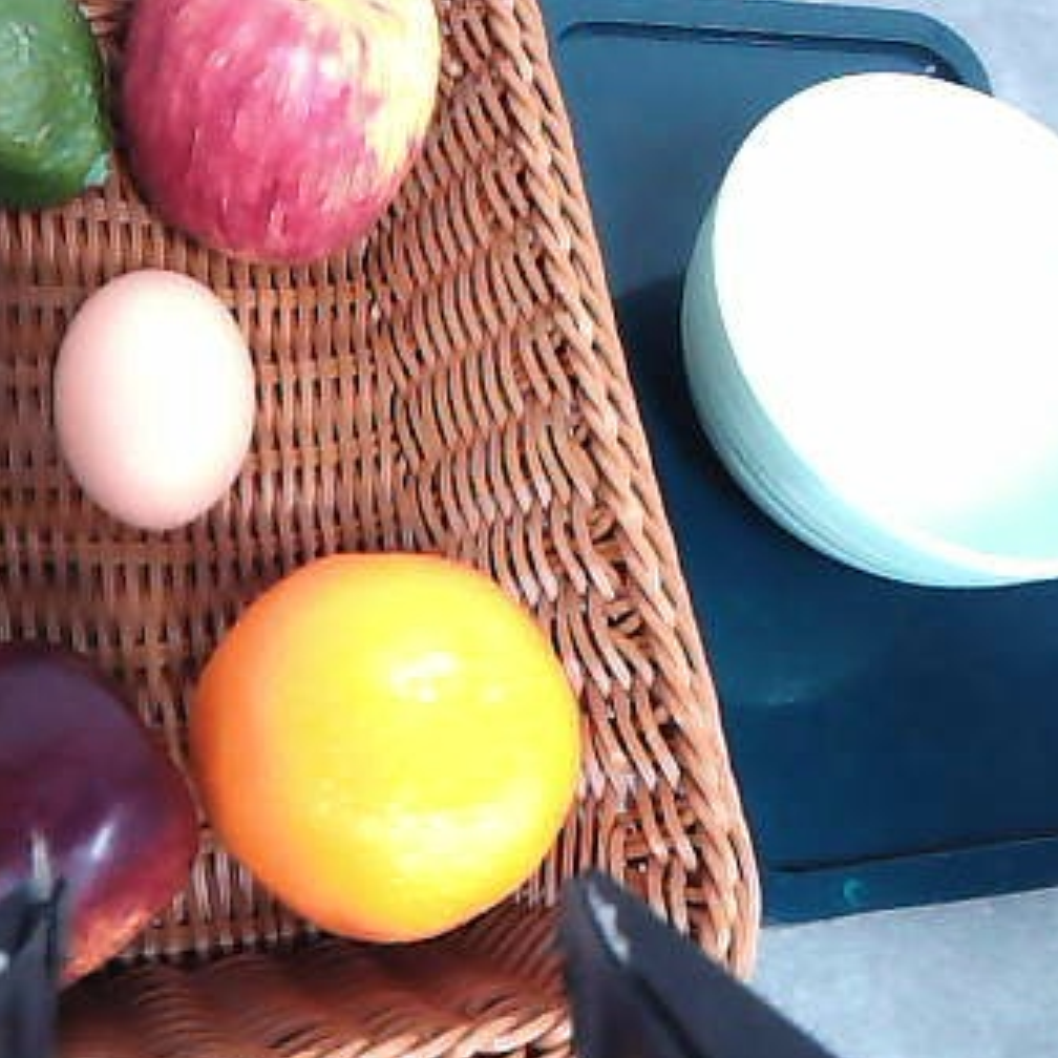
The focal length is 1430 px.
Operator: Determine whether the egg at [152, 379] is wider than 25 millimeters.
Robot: yes
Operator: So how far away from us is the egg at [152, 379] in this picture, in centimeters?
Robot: About 29.7 centimeters.
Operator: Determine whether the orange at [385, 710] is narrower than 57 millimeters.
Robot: no
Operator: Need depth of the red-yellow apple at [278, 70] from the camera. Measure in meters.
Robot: The depth is 0.297 meters.
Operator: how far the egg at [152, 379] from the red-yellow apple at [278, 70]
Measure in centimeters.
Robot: Close to 6.9 centimeters.
